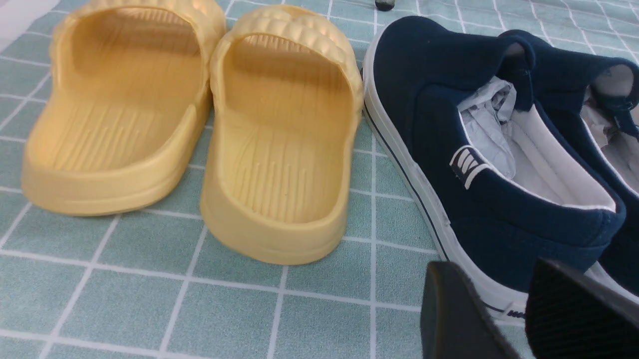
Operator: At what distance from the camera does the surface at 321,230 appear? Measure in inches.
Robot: about 9.5in
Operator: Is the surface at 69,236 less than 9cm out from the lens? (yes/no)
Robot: no
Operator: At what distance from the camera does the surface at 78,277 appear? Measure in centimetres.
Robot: about 20.7cm
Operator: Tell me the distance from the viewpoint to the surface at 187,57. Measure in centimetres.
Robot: about 32.1cm
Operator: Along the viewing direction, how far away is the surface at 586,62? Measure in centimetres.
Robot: about 29.1cm
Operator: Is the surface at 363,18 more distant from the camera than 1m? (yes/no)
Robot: no
